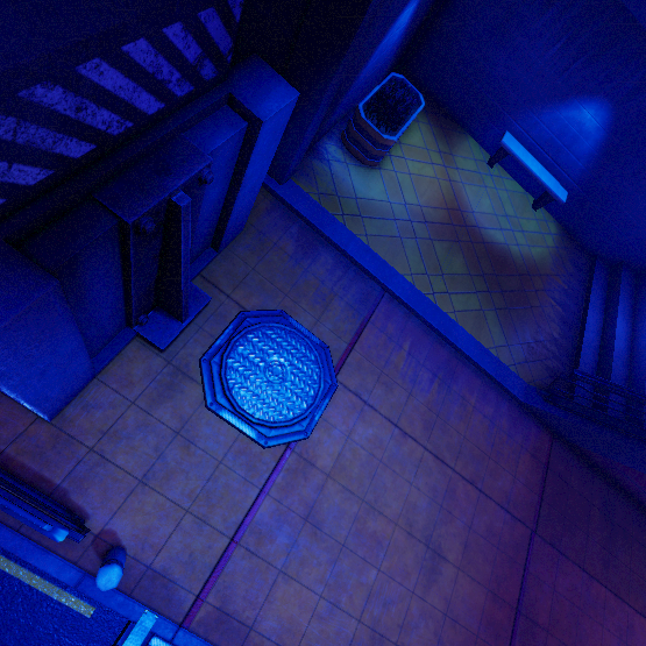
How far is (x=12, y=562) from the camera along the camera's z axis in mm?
3984

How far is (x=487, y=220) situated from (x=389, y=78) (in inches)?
161

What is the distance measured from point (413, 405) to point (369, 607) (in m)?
3.20

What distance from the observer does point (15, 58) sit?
1.99m

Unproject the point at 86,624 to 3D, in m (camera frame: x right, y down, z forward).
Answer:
(-2.65, 3.39, 4.04)

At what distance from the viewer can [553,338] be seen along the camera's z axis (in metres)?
9.18

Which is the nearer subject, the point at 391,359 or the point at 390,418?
the point at 390,418

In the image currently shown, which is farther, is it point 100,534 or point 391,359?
point 391,359

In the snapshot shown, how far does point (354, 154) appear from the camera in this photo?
8240 millimetres

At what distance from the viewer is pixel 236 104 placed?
12.9 feet

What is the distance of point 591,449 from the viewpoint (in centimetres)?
790

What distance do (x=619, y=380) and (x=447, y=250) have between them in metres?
5.28

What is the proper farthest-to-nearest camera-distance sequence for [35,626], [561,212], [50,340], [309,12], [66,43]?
[561,212] > [309,12] > [35,626] > [50,340] > [66,43]

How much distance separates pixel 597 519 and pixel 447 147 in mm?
9575

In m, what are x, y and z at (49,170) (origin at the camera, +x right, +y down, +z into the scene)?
(-1.88, -1.04, 2.64)

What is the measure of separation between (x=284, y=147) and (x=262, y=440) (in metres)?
4.84

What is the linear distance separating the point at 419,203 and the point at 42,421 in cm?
812

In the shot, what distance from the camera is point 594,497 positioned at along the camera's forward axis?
26.0ft

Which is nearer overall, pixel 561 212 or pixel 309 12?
pixel 309 12

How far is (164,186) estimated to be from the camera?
331 centimetres

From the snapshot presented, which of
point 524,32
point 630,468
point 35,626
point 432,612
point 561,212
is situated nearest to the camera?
point 35,626

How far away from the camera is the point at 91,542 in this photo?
4173mm

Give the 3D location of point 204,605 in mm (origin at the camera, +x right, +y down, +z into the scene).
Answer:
(-1446, 3458, 4379)
